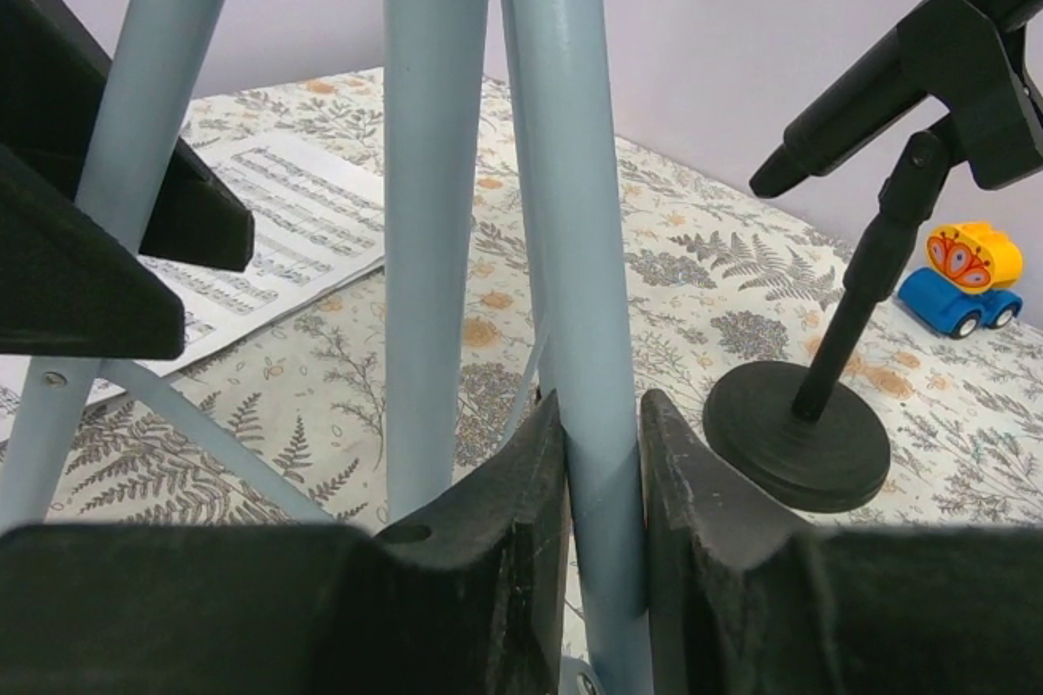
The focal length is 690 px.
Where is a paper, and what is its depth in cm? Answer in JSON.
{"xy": [309, 194], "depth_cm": 53.0}
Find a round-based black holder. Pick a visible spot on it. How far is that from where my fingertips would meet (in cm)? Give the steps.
Where the fingertips would meet: at (605, 406), depth ≈ 14.9 cm
Round-based black holder: at (814, 463), depth ≈ 37.2 cm
Ahead = object depth - fingertip depth = 37.2 - 14.9 = 22.3 cm
Right of the fingertips ≈ 11.2 cm
Down from the fingertips ≈ 5.9 cm
Total distance = sqrt(ahead^2 + right^2 + down^2) = sqrt(22.3^2 + 11.2^2 + 5.9^2) = 25.6 cm
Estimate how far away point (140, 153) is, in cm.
13.8
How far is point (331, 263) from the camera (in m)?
0.46
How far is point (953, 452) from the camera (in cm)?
42.4
